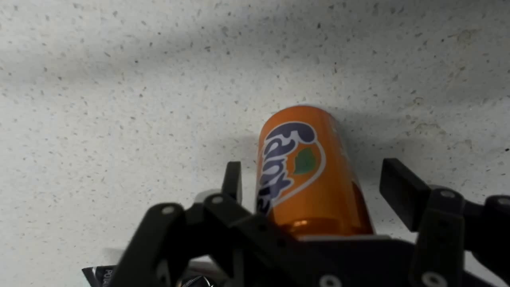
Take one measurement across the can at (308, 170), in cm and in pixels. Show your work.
Physical size ≈ 5.0 cm
Edges: (257, 173), (351, 169)
Size in pixels = sqrt((351 - 257)^2 + (173 - 169)^2) = 94 px
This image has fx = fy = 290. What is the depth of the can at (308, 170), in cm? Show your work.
Depth = focal length * physical size / size in pixels = 290 * 5.0 / 94 = 15.4 cm
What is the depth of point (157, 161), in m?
0.225
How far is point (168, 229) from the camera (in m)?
0.100
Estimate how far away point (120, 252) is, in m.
0.299
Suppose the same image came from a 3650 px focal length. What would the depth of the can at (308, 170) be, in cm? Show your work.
Depth = focal length * physical size / size in pixels = 3650 * 5.0 / 94 = 194.1 cm
